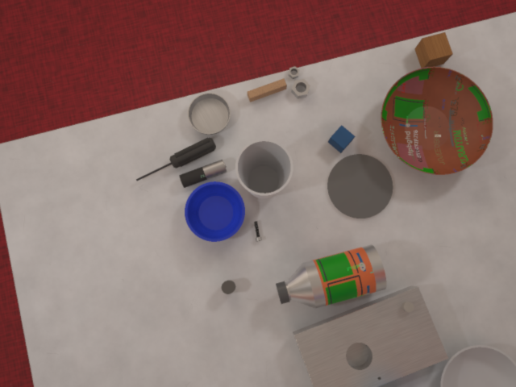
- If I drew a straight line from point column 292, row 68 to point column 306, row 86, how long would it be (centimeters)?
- 3.9 cm
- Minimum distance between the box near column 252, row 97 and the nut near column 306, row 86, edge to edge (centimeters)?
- 0.9 cm
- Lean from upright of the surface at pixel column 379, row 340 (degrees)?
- 90 degrees
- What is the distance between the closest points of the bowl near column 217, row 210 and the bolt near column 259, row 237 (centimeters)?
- 2.2 cm
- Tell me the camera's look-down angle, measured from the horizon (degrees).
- 81 degrees
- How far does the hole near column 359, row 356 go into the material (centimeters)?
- 2.5 cm
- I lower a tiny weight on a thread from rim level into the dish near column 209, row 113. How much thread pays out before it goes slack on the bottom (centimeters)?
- 1.3 cm
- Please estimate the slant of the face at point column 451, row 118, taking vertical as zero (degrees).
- 61 degrees
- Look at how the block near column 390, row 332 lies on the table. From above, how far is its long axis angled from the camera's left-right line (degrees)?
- 21 degrees
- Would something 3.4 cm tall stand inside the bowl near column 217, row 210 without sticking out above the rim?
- no
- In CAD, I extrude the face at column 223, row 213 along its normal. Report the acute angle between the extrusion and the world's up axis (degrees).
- 0 degrees
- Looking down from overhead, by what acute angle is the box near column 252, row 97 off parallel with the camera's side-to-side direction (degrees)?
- 21 degrees
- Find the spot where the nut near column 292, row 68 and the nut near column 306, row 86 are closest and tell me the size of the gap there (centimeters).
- 0.8 cm
